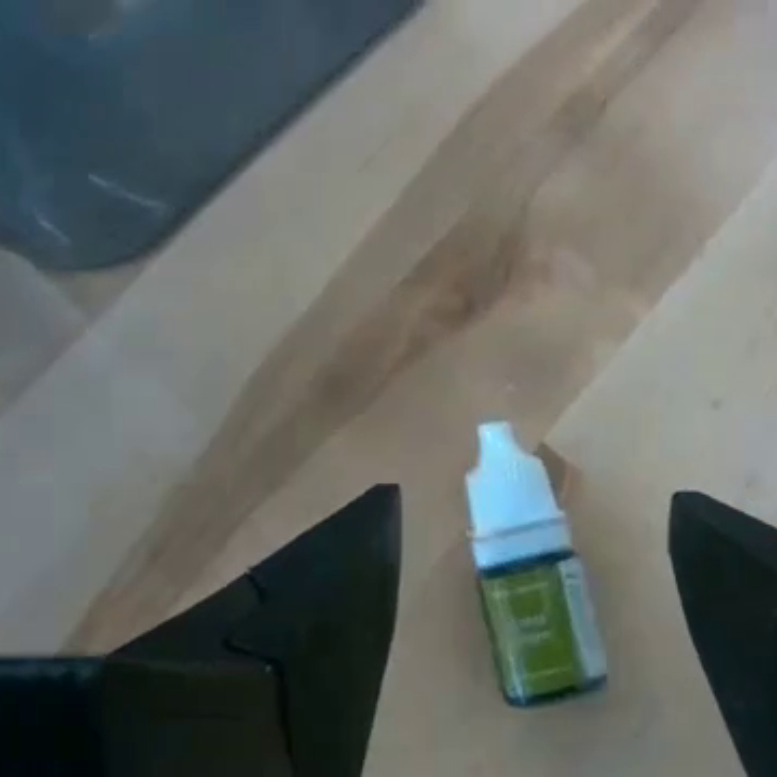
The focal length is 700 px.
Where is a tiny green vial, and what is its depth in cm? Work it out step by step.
Position in the image: (529, 601)
Opposite edges: (495, 421), (559, 698)
Span in pixels = sqrt((559 - 495)**2 + (698 - 421)**2) = 284 px
Real span ~ 4.9 cm
Depth = focal length * real span / span in pixels = 700 * 4.9 / 284 = 12.1 cm
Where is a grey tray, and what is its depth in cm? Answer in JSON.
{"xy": [102, 130], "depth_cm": 15.3}
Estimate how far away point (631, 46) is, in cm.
15.8
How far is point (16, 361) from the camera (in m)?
0.146
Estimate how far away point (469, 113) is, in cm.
15.5
